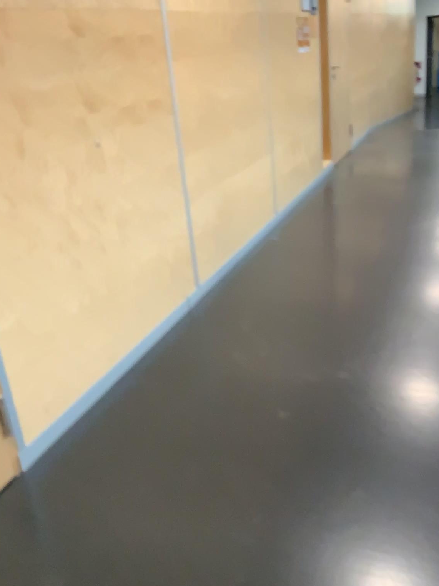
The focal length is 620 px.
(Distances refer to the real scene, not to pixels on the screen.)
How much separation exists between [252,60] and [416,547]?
3413 mm

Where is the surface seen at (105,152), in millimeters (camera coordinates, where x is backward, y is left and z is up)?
(-2662, 486, 598)

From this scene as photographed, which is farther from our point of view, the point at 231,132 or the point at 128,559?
the point at 231,132

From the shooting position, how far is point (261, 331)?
3.24 meters

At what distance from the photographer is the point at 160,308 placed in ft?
10.5

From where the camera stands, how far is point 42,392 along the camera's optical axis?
93.0 inches

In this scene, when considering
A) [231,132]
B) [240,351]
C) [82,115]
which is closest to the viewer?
[82,115]

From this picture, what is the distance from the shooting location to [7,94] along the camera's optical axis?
82.4 inches

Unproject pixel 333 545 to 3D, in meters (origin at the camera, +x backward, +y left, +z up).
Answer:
(-1.80, -0.33, -0.74)

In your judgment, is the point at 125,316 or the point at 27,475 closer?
the point at 27,475

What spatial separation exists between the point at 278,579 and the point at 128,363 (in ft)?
4.75

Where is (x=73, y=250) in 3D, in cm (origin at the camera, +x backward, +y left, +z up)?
(-250, 58, 17)

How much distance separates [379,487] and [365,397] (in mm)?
568

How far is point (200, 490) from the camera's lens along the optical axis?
2.11 metres

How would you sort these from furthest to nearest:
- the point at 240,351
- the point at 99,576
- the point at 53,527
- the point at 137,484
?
the point at 240,351 → the point at 137,484 → the point at 53,527 → the point at 99,576

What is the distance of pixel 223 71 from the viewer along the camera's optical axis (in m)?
3.80

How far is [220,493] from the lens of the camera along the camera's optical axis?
81.9 inches

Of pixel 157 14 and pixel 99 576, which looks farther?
pixel 157 14

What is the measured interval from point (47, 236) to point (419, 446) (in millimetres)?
1561

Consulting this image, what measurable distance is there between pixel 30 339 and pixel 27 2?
118cm

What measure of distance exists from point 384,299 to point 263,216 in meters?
1.52

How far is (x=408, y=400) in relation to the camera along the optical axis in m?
2.47

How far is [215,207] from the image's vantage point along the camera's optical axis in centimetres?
381
